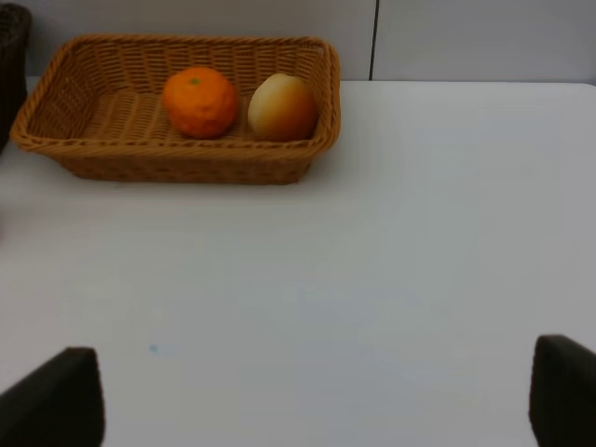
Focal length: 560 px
wondering how long the tan basket is
That's around 302mm.
From where this photo was taken, how far away is the tangerine?
Its depth is about 556mm.
What distance is the tan basket from the camera at?
Depth: 528mm.
